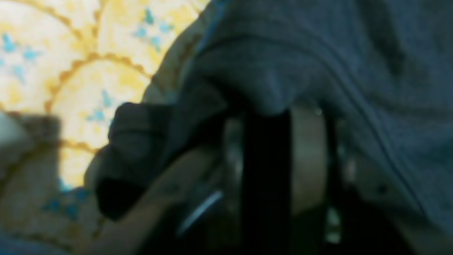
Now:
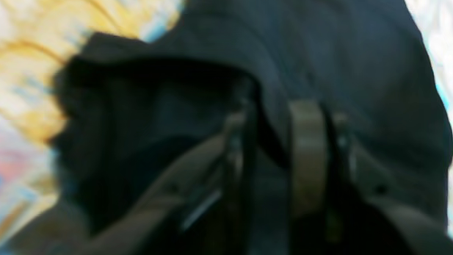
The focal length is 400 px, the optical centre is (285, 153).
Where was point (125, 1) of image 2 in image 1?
[154, 37]
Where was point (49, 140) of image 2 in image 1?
hidden
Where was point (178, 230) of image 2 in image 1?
on the gripper
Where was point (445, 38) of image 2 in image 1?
out of view
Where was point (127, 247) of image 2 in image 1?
on the gripper
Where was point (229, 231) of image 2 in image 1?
on the gripper
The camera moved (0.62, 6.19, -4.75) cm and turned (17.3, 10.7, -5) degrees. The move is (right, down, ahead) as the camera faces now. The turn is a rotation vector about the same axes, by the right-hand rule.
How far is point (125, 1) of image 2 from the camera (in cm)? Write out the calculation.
Same point in image 1: (154, 37)
Lens distortion: small
With the camera's turn undone = (154, 37) rotated by (-17.3, -10.7, 5) degrees = (79, 142)
Shift in y = 142 - 1 = 141 px
Pixels from centre = 142 - 153 = -11 px
Depth = (focal length * move down - pixels from centre * move ahead) / shift = (400 * 6.19 - (-11) * (-4.75)) / 141 = (2476 - 52.25) / 141 = 2423.75 / 141 = 17.2 cm
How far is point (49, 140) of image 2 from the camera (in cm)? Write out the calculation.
Same point in image 1: hidden, so can't triangulate
Depth by eye ~ 14.8 cm
